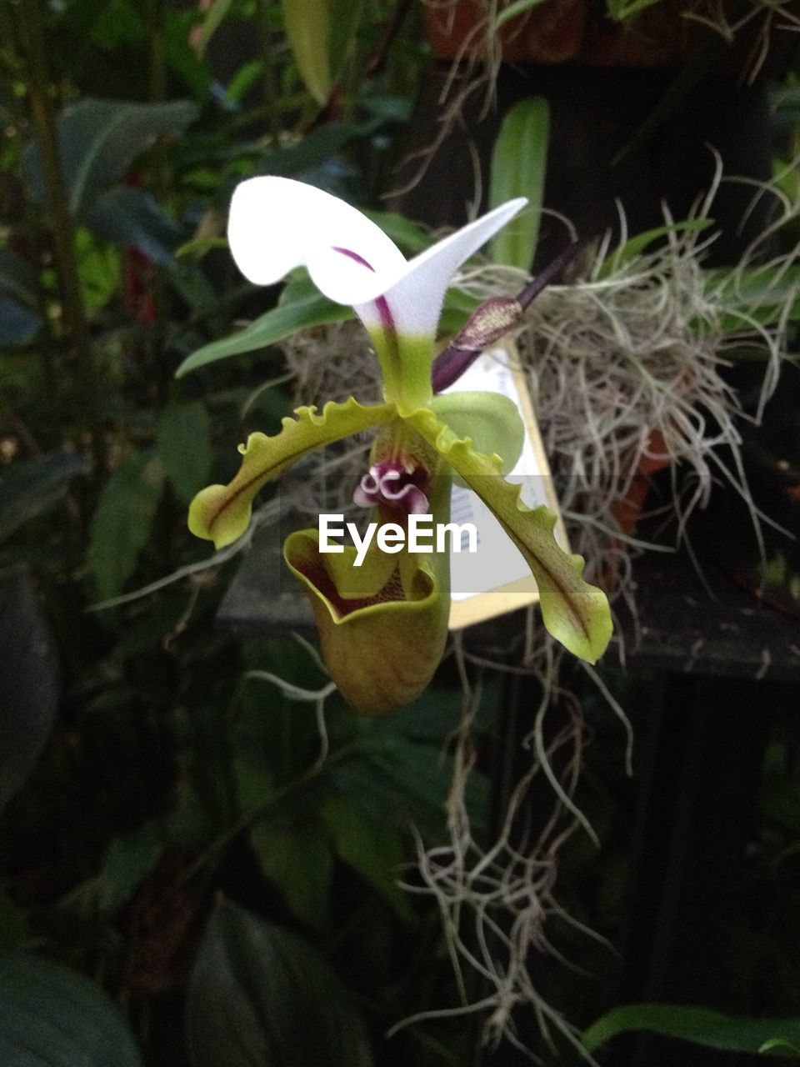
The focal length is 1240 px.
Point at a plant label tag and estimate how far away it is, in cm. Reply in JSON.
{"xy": [495, 548], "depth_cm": 21.5}
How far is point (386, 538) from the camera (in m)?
0.192
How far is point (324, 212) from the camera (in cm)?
16.6
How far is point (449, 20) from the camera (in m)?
0.273
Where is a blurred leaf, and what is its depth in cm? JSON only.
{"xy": [269, 330], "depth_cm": 23.4}
